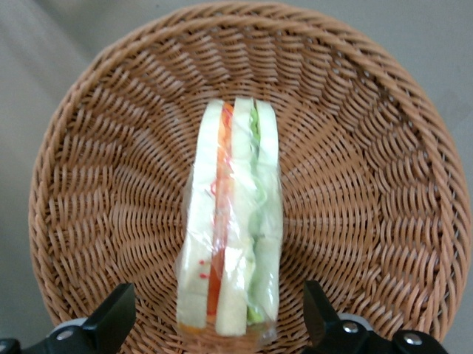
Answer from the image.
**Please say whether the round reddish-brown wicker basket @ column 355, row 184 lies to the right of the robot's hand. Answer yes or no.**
Yes.

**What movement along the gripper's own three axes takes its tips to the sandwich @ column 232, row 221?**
Right by 9mm, up by 38mm, back by 24mm.

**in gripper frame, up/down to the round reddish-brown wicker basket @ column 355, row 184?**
Up by 41mm.

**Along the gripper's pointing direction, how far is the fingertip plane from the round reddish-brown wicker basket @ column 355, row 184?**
54mm.

